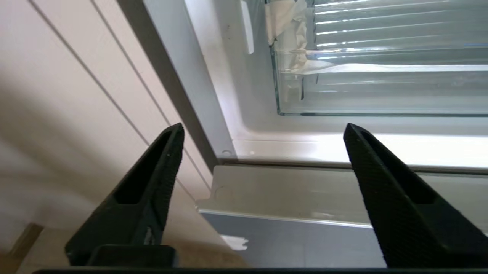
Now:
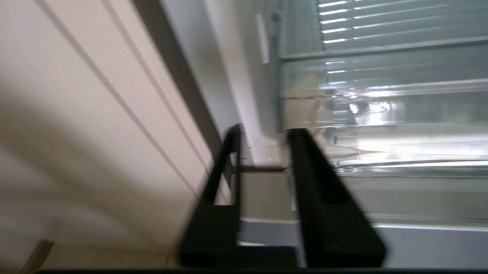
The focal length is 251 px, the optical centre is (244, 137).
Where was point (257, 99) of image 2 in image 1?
[238, 91]
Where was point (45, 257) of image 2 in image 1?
[34, 241]
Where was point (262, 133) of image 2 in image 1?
[243, 125]
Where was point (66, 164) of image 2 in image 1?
[51, 148]
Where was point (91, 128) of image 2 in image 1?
[75, 112]
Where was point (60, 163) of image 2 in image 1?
[45, 147]
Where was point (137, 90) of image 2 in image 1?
[119, 77]
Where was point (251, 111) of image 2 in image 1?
[232, 103]
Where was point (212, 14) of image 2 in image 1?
[188, 2]
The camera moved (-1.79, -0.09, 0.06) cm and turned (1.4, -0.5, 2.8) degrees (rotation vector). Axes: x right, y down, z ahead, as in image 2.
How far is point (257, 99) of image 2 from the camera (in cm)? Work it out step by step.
Same point in image 1: (238, 91)
Lens distortion: small
With the camera's turn undone = (238, 91) rotated by (-1.4, 0.5, -2.8) degrees = (238, 98)
Disparity in x = 238 − 257 = -19 px
Pixels from centre = 238 − 244 = -6 px
Depth = (focal length × move right − pixels from centre × move ahead) ÷ disparity = (251 × (-1.79) − (-6) × 0.06) ÷ (-19) = (-449.29 − (-0.36)) ÷ (-19) = -448.93 ÷ (-19) = 23.6 cm
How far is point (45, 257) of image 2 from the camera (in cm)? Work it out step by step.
Same point in image 1: (34, 241)
Lens distortion: small
With the camera's turn undone = (34, 241) rotated by (-1.4, 0.5, -2.8) degrees = (41, 258)
Disparity in x = 41 − 45 = -4 px, too small to triangulate
Depth by eye ≈ 115.0 cm
